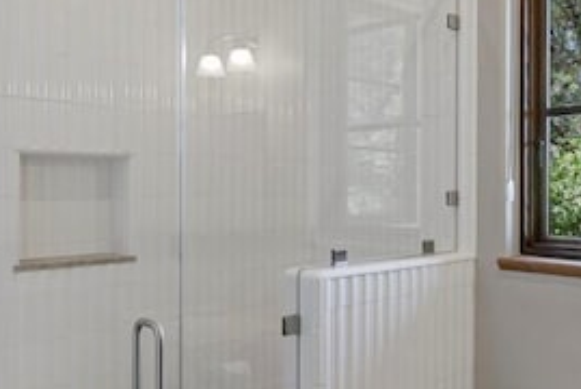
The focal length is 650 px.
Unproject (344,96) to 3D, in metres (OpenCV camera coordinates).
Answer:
(0.18, -0.30, 1.99)

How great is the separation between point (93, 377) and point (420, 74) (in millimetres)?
1381

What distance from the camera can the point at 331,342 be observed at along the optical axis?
5.53 feet

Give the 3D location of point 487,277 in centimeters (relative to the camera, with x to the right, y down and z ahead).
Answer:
(65, 28, 206)

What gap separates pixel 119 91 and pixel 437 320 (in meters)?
1.20

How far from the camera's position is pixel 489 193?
6.71 ft

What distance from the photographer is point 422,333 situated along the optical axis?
1935 millimetres

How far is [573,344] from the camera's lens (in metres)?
1.80

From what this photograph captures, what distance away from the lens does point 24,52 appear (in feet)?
6.64

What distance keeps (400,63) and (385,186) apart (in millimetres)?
402

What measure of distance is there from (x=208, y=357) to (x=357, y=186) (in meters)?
0.67

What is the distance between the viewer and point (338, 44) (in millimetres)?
1984

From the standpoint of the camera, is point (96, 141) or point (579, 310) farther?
point (96, 141)

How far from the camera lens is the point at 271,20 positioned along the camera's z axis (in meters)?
1.92

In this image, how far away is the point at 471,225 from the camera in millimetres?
2086

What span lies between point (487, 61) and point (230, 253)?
40.3 inches

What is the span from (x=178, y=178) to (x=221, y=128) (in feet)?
0.62

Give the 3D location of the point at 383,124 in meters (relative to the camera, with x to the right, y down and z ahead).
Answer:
(0.30, -0.22, 2.03)

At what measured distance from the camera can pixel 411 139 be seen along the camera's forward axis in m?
2.07

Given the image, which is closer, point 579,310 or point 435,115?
point 579,310
